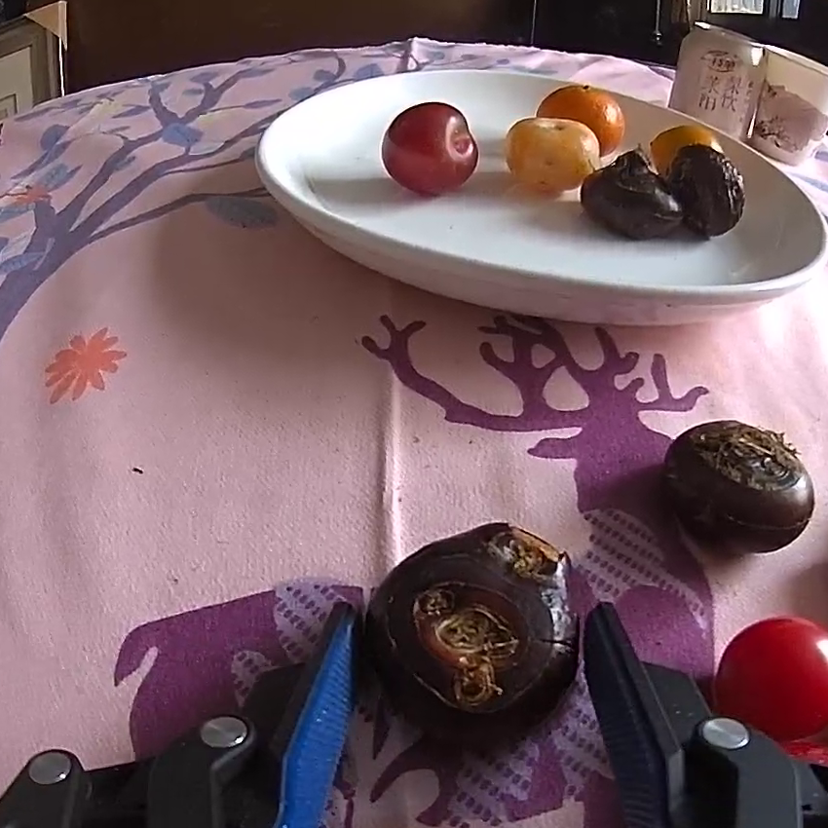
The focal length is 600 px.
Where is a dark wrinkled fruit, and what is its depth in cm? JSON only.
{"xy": [470, 625], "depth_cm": 10.9}
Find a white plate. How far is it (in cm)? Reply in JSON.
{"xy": [524, 239], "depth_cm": 22.3}
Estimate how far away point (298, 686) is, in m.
0.092
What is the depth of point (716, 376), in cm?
19.2
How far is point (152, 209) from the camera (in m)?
0.235
